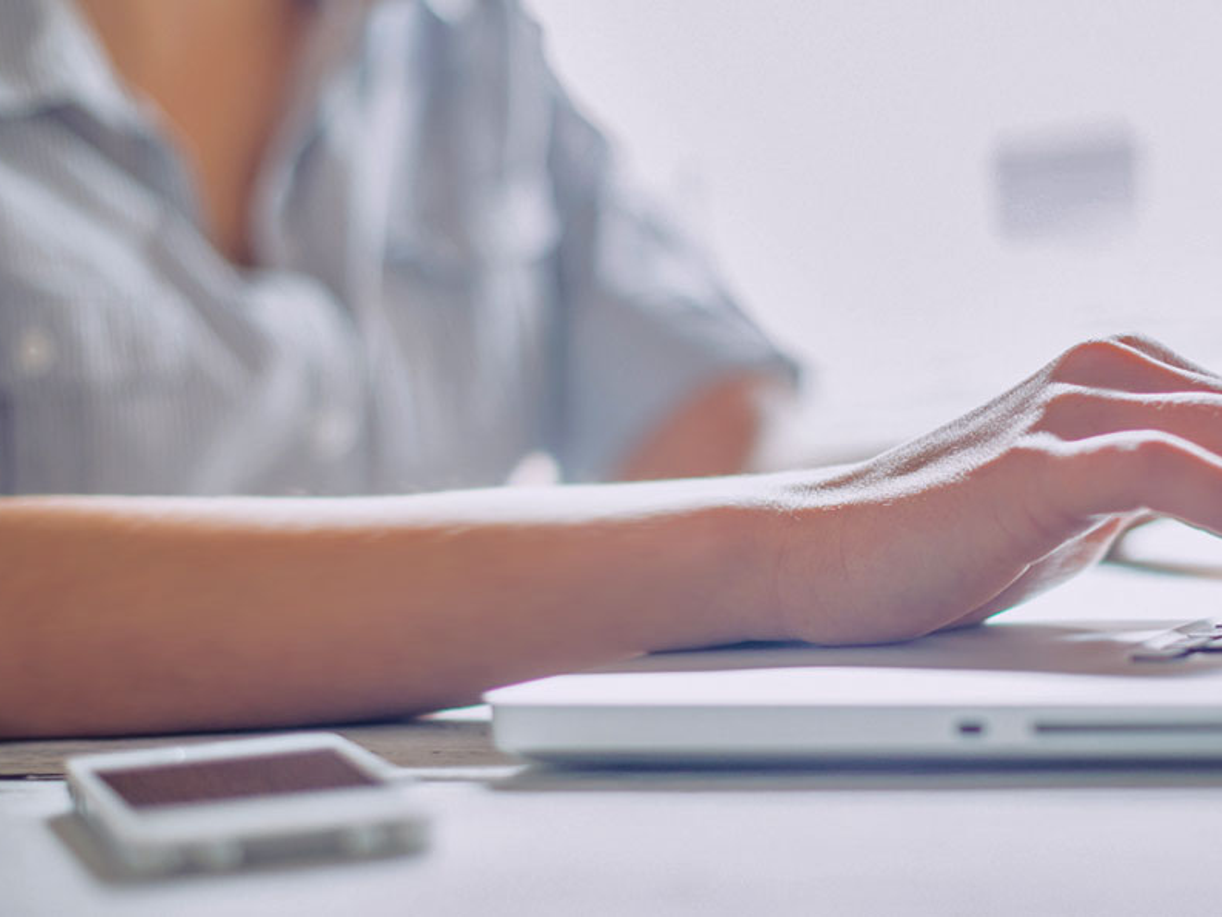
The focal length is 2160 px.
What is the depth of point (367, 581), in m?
0.769
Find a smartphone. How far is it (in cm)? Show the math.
Pixel: (244, 803)
Opposite edges: (76, 803), (419, 806)
Size in the image = sqrt((419 - 76)^2 + (806 - 803)^2) = 343 px
Physical size: about 8.8 cm
Depth = focal length * physical size / size in the image = 2160 * 8.8 / 343 = 55.4 cm
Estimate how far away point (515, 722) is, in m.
0.631
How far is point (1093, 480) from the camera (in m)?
0.666
